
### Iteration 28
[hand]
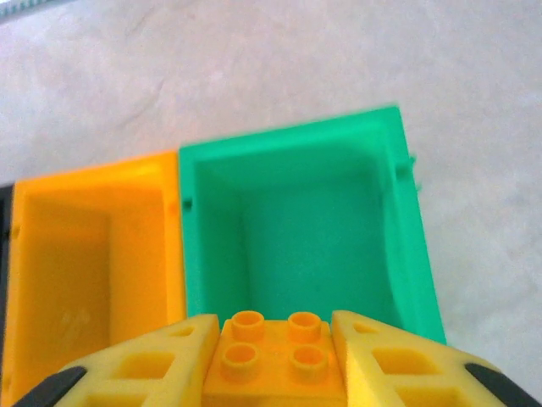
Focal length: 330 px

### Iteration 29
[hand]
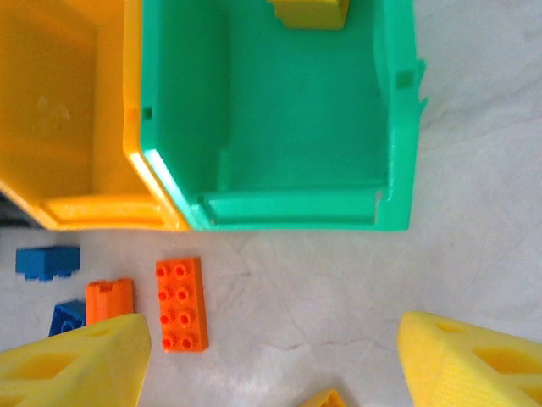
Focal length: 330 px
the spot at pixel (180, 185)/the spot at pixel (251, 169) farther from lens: spot at pixel (251, 169)
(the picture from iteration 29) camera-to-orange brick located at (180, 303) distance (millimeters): 228
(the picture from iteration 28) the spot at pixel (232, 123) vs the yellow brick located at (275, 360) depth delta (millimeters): 194
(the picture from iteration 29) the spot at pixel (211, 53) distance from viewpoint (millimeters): 206
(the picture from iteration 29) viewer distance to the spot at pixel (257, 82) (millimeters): 221
